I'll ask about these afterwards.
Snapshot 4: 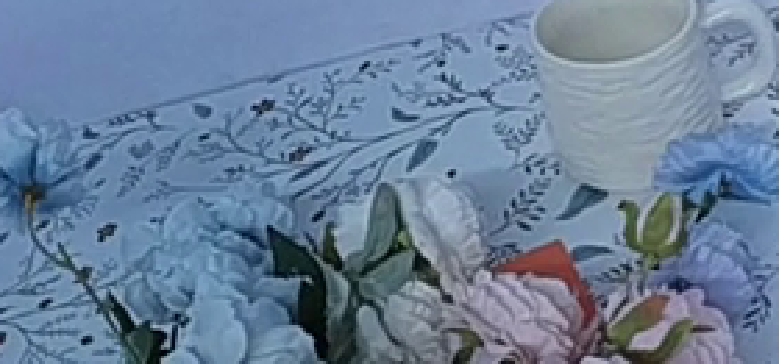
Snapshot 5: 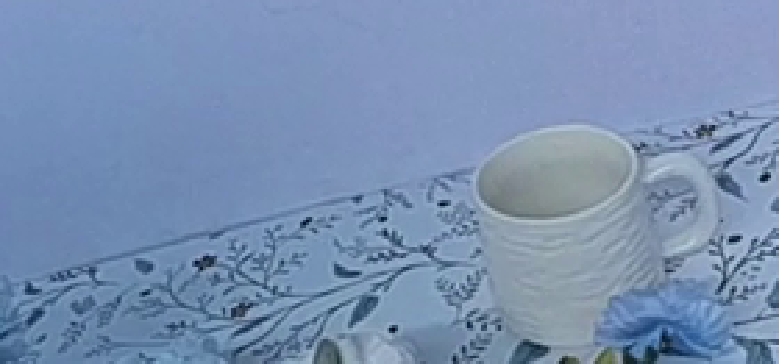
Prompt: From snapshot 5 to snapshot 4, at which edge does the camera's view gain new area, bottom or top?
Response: Bottom

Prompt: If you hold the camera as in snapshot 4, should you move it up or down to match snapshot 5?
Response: Up

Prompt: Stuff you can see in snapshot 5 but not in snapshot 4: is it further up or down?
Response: Up

